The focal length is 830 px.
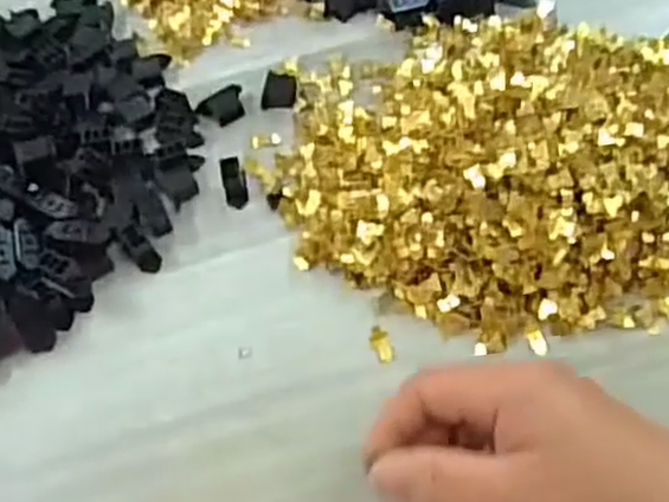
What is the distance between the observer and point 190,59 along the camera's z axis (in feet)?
1.82

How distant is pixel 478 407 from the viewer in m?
0.31

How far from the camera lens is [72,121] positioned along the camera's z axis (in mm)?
513

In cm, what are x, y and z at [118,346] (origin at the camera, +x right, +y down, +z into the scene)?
(-11.2, 5.0, 44.5)

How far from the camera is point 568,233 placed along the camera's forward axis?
0.41 metres

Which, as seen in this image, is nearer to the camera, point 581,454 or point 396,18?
point 581,454

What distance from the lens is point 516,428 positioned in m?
0.30

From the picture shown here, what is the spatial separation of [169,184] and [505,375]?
0.26 meters

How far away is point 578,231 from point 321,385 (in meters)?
0.15

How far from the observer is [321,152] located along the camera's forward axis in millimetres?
497

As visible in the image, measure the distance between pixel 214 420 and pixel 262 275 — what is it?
85 millimetres

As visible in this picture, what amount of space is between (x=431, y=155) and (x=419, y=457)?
0.19 meters

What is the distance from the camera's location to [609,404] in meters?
0.31

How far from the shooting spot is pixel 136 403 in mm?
425

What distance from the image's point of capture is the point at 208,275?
1.524 feet

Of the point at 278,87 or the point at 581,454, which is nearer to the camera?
the point at 581,454

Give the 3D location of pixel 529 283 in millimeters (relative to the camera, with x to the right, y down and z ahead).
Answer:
(99, 17, 417)

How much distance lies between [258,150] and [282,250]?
7.8cm

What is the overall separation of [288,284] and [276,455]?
9.4 centimetres

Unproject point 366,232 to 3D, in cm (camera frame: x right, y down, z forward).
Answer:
(1.8, -1.0, 44.2)
